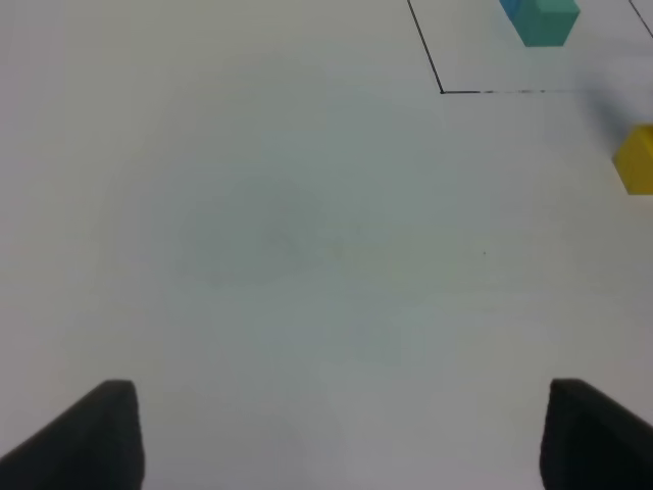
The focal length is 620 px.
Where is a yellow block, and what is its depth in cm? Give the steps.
Position in the image: (634, 158)
Edge pixels: (633, 128), (633, 194)
Size in pixels = 194 − 128 = 66 px
Physical size ≈ 5.2 cm
Distance = focal length × physical size / size in pixels = 620 × 5.2 / 66 = 48.8 cm
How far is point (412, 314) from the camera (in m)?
0.394
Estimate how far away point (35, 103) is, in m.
0.486
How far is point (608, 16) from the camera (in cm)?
62.0
